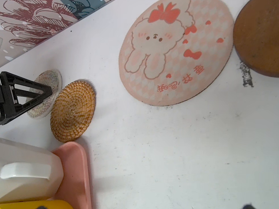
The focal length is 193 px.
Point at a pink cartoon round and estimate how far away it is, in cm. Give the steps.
Position in the image: (177, 49)
Opposite edges: (133, 97), (219, 0)
Apparent size = sqrt((219 - 133)**2 + (97 - 0)**2) = 130 px
Actual size ~ 17.7 cm
Distance from the camera = focal length * actual size / apparent size = 193 * 17.7 / 130 = 26.3 cm
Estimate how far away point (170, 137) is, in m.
0.245
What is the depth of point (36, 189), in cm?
25.3
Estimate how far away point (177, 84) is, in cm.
26.0
